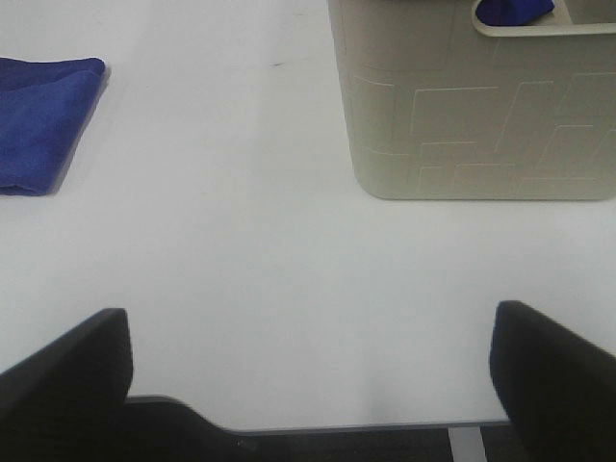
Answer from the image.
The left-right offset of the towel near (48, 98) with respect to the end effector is 23.9 centimetres left.
